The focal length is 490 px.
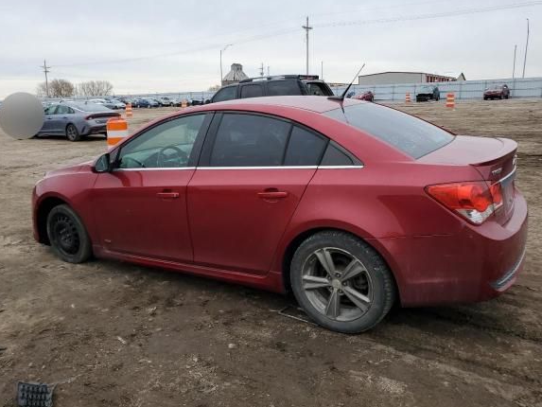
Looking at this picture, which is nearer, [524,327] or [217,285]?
[524,327]

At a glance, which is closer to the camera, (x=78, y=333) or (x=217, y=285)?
(x=78, y=333)

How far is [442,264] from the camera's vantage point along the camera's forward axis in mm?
2938

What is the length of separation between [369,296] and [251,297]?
3.80 ft

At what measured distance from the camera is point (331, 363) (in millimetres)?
2987

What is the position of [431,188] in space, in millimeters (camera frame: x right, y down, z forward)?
(947, -87, 2899)

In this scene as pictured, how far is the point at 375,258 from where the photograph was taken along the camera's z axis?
307cm

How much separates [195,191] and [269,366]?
4.69 feet

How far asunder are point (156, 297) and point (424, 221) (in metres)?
2.26

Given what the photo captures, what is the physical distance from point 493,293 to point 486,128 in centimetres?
1530

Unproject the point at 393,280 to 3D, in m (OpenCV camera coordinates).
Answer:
(0.77, 0.49, 3.11)

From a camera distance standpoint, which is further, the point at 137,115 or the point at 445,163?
the point at 137,115

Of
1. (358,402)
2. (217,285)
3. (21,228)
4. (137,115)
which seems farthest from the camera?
(137,115)

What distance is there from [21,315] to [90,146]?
12725mm

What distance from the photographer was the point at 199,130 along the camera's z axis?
12.9 feet

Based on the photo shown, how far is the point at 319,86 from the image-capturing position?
11758 millimetres

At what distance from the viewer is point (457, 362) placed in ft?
9.67

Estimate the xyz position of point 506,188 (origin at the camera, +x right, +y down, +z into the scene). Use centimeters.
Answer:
(155, -10, 323)

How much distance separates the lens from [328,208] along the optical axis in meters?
3.15

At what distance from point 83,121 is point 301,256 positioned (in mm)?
15461

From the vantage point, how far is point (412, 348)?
10.3ft

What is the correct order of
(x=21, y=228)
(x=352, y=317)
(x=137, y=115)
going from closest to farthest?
(x=352, y=317), (x=21, y=228), (x=137, y=115)

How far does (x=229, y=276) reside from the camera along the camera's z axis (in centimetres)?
377
